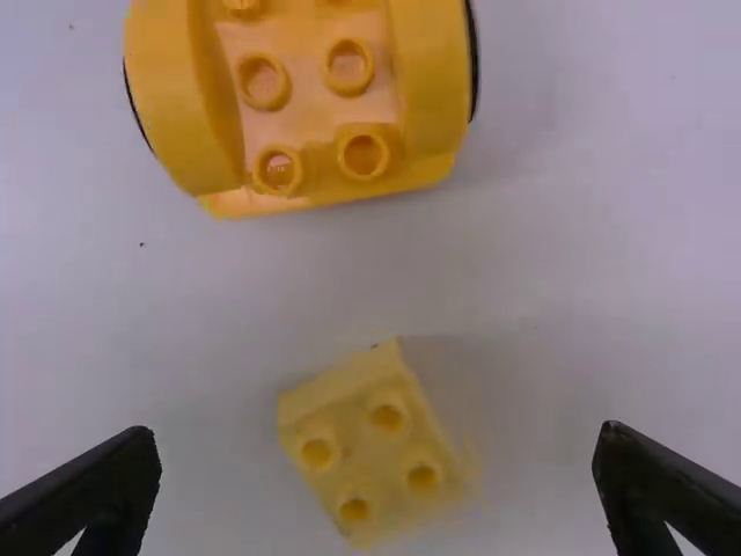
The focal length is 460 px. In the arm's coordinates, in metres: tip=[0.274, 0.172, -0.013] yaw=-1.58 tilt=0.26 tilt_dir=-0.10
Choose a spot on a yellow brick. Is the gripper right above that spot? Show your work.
Yellow brick: pixel (364, 439)
Going straight down, the gripper lands at: (374, 438)
Offset right in the image ≈ -0.003 m
Offset up in the image ≈ 0.000 m
Image right, in the arm's axes = (cos(yaw), sin(yaw)) = (cos(-1.58), sin(-1.58)) = (-0.009, -1.000)
Image up, in the arm's axes = (-sin(yaw), cos(yaw)) = (1.000, -0.009)
Move = offset right × image right + offset up × image up = -0.003 × (-0.009, -1.000) + 0.000 × (1.000, -0.009) = (0.000, 0.003) m
Goal = tip + move = (0.274, 0.172) + (0.000, 0.003) = (0.274, 0.175) m
Length of the move = √(0.000² + 0.003²) = 0.003 m
Lined up (within 0.02 m)? 0.003 < 0.02, so yes
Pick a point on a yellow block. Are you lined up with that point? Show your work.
Yellow block: pixel (276, 104)
Going straight down, the gripper lands at: (374, 438)
Offset right in the image ≈ -0.018 m
Offset up in the image ≈ 0.068 m
Image right, in the arm's axes = (cos(yaw), sin(yaw)) = (cos(-1.58), sin(-1.58)) = (-0.009, -1.000)
Image up, in the arm's axes = (-sin(yaw), cos(yaw)) = (1.000, -0.009)
Move = offset right × image right + offset up × image up = -0.018 × (-0.009, -1.000) + 0.068 × (1.000, -0.009) = (0.068, 0.017) m
Goal = tip + move = (0.274, 0.172) + (0.068, 0.017) = (0.342, 0.189) m
Length of the move = √(0.068² + 0.017²) = 0.070 m
Lined up (within 0.02 m)? 0.070 ≥ 0.02, so no
